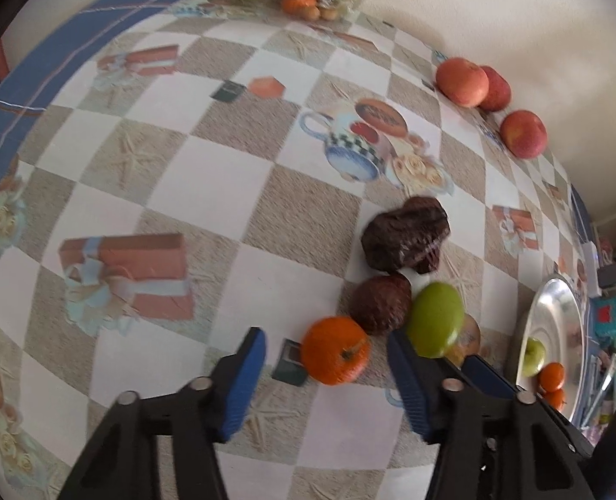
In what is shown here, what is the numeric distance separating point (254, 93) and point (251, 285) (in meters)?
0.145

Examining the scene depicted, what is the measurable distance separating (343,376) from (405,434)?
81mm

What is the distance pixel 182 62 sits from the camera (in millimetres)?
169

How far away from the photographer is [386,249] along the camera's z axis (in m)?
0.138

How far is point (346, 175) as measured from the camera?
0.588 feet

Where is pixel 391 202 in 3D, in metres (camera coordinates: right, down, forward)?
(0.060, -0.035, 0.183)

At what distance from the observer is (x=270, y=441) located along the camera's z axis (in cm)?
11.8

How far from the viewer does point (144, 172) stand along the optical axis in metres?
0.140

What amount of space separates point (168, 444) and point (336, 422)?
3.90 inches

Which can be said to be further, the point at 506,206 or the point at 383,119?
the point at 506,206

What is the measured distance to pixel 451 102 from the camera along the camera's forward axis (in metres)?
0.260

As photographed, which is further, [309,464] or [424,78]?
[424,78]

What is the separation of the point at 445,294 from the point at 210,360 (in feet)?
0.450

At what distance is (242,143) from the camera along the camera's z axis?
16.4cm

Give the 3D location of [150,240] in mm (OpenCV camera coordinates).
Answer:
(-89, -6, 131)

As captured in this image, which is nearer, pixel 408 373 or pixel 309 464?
pixel 408 373

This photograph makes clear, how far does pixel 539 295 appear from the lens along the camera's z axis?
0.170 metres

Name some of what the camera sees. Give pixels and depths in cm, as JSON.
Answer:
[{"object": "checkered tablecloth", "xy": [242, 200], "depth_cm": 15.3}]
